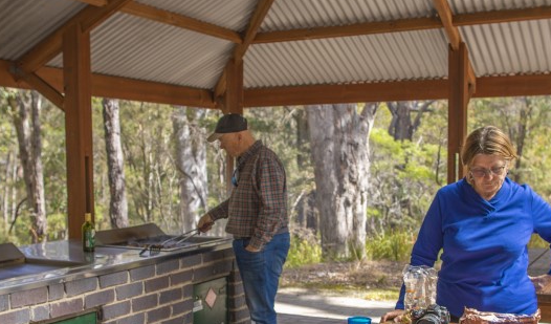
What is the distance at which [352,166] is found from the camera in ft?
45.4

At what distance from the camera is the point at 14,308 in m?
3.93

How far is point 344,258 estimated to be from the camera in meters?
12.8

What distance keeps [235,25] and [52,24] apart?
2.30m

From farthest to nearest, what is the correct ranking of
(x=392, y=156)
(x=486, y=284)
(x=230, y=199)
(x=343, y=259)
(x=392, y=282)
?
(x=392, y=156)
(x=343, y=259)
(x=392, y=282)
(x=230, y=199)
(x=486, y=284)

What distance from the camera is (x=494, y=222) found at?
3.61m

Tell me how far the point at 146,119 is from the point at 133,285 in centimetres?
1688

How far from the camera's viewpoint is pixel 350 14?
25.5 ft

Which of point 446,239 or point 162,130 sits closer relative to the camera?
point 446,239

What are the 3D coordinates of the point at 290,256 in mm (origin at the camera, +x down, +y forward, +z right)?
(1676, 12675, 270)

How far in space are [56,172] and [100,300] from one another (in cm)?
1820

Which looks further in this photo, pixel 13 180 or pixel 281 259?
pixel 13 180

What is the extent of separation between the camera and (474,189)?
143 inches

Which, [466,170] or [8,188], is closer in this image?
[466,170]

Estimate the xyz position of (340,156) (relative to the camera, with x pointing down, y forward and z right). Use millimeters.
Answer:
(-93, 13800, 1257)

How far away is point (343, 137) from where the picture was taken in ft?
45.3

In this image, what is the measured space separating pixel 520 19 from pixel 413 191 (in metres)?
13.1

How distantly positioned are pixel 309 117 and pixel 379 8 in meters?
6.48

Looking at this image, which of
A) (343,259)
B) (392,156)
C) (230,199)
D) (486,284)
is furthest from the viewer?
(392,156)

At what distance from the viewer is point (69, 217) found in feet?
20.0

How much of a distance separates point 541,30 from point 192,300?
466 centimetres

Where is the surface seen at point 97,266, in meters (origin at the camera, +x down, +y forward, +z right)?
(0.67, 4.58, -1.13)

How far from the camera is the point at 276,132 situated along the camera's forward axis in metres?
20.3
